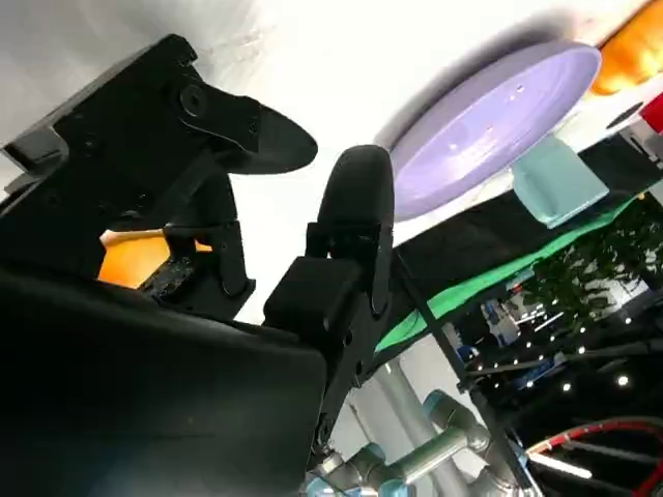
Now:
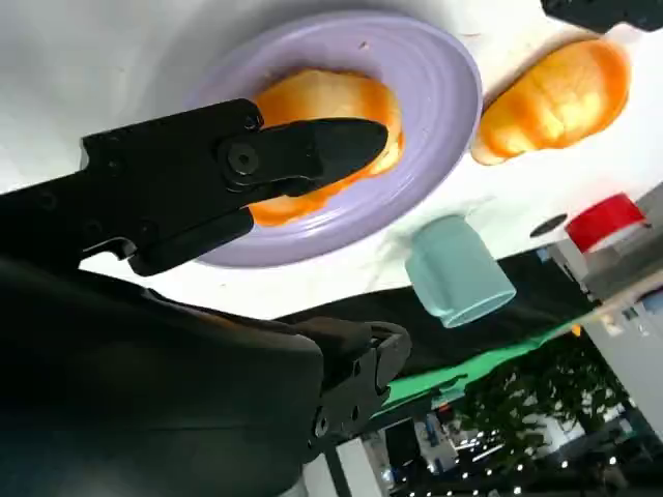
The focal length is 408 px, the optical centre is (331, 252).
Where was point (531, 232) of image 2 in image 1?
[608, 124]
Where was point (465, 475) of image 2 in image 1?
[529, 345]
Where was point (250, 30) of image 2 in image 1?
[452, 77]
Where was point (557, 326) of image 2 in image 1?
[629, 199]
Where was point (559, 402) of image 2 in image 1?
[622, 264]
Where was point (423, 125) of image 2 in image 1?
[544, 90]
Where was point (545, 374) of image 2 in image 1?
[605, 240]
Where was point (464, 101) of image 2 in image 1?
[583, 71]
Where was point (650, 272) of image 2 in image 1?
out of view
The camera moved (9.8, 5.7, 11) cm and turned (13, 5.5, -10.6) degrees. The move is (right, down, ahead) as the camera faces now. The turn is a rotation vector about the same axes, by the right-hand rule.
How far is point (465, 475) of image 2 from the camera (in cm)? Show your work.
Match in image 1: (529, 345)
Lens distortion: small
Corrected for the turn = (529, 345) rotated by (-13, -5.5, 10.6) degrees = (468, 477)
Shift in x = 468 − 465 = 3 px, too small to triangulate
Estimated depth ≈ 468.5 cm
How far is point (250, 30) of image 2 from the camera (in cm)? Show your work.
Match in image 1: (452, 77)
Lens distortion: small
Corrected for the turn = (452, 77) rotated by (-13, -5.5, 10.6) degrees = (424, 200)
Shift in x = 424 − 250 = 174 px
Pixels from centre = 424 − 331 = 93 px
Depth = (focal length × move right − pixels from centre × move ahead) ÷ shift = (408 × 9.8 − 93 × 11) ÷ 174 = (3998.4 − 1023) ÷ 174 = 2975.4 ÷ 174 = 17.1 cm
